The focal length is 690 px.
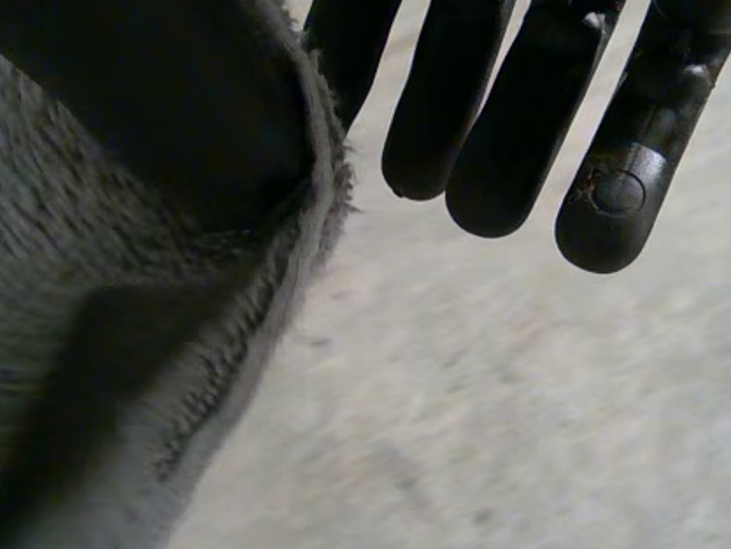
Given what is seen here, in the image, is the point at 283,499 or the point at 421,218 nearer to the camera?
the point at 283,499

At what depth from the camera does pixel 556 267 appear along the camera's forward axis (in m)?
0.62

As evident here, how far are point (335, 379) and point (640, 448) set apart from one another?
264 mm

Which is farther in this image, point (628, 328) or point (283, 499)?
point (628, 328)

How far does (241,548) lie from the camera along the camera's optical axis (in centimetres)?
49.3

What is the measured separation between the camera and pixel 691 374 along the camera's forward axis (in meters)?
0.61

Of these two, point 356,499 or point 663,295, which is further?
point 663,295

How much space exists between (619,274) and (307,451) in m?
0.33

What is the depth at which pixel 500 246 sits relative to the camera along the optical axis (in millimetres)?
614

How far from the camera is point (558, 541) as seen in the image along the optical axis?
1.762 ft

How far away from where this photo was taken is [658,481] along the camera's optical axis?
56.9 cm

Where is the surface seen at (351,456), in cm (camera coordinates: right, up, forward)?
(-1.0, -13.7, 52.7)

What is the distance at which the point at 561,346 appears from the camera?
0.59 meters

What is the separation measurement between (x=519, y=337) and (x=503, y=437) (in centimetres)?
8.6

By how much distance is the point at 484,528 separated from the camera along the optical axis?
53.0 centimetres

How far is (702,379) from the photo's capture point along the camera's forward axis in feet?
2.00

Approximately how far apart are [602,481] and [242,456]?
0.945 ft

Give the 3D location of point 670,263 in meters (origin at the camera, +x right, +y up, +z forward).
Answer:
(0.288, 0.010, 0.641)

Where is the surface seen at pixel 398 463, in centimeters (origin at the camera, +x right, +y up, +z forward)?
(2.6, -14.4, 53.2)

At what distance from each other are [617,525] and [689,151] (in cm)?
37.7

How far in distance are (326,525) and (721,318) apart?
1.331 ft
